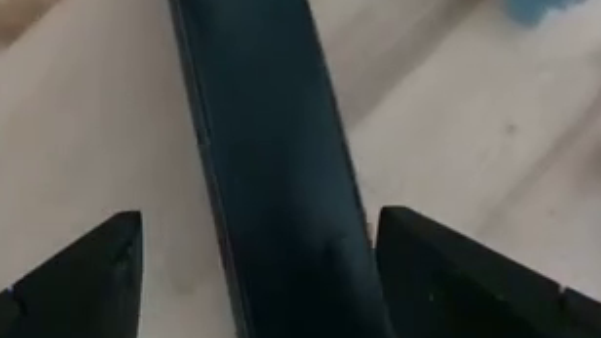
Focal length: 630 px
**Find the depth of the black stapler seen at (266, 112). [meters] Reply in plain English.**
Around 0.138 m.

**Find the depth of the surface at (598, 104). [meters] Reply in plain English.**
Around 0.200 m.

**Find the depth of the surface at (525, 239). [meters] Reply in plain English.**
Around 0.193 m.

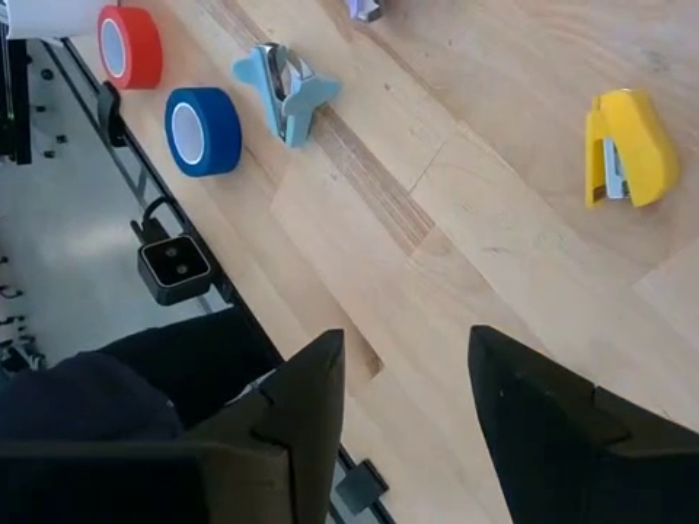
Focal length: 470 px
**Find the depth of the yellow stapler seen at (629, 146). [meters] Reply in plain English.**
Around 0.148 m.

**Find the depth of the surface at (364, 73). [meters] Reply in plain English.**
Around 0.236 m.

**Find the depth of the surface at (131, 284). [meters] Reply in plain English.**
Around 2.853 m.

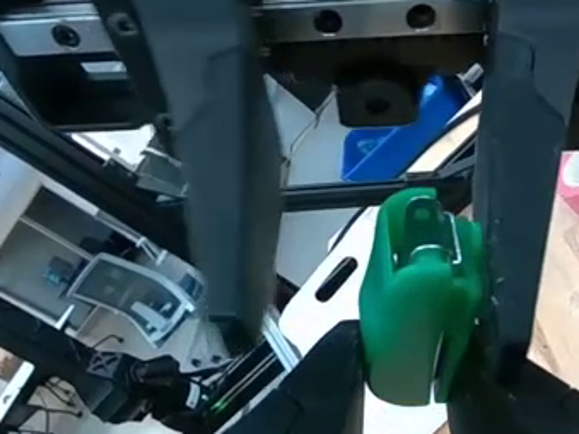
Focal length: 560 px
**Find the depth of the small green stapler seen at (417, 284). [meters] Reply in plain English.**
Around 0.078 m.

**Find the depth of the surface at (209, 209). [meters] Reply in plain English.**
Around 0.085 m.

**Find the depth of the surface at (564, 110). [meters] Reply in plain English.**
Around 0.082 m.

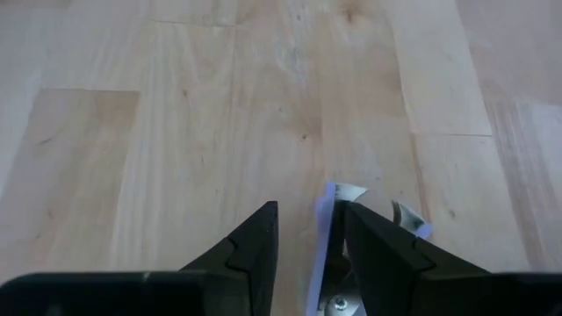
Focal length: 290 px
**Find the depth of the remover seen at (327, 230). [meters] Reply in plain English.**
Around 0.123 m.

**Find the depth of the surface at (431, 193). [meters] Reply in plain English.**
Around 0.136 m.

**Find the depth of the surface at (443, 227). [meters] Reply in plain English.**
Around 0.130 m.

